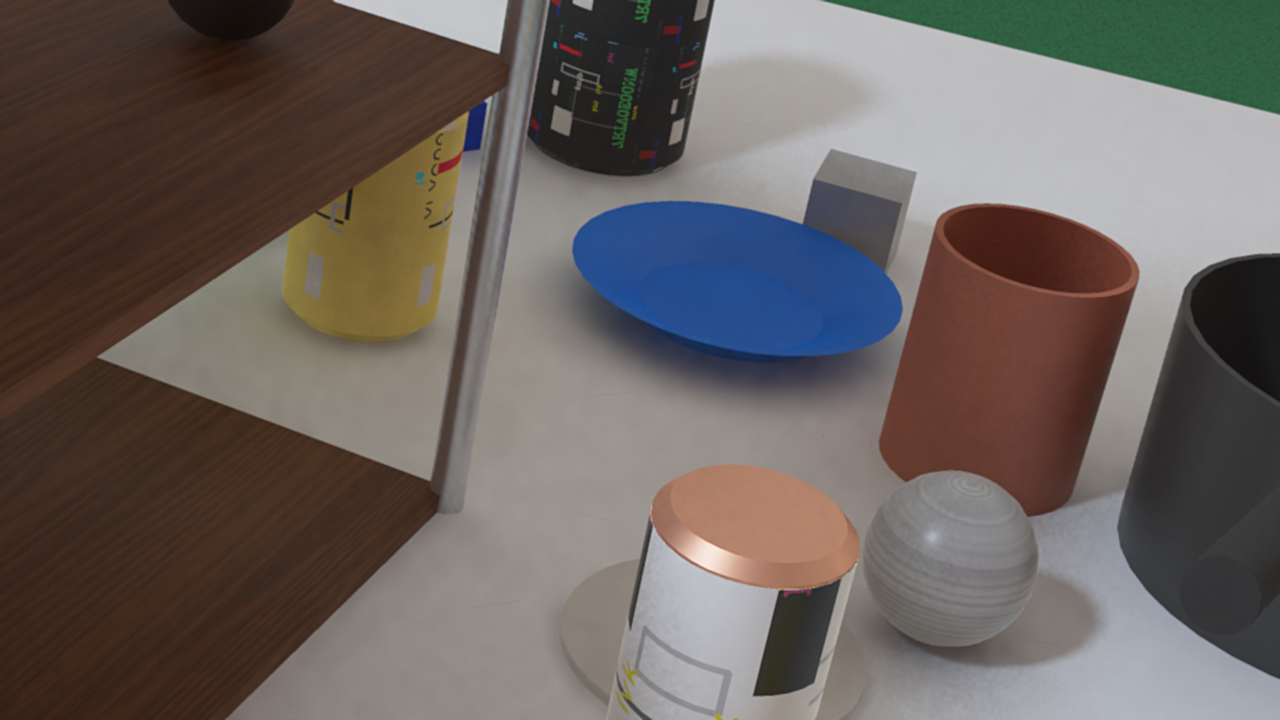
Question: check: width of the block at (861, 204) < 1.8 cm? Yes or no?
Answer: No

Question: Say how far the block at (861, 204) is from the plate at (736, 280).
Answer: Just about 6.8 cm.

